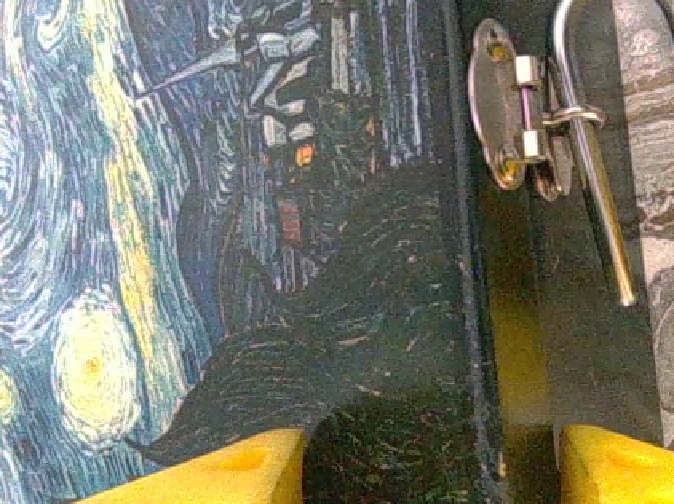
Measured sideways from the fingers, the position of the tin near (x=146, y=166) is 0.052 m left.
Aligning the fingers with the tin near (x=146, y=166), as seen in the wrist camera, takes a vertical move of 0.034 m up.
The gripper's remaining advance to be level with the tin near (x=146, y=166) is 0.037 m.
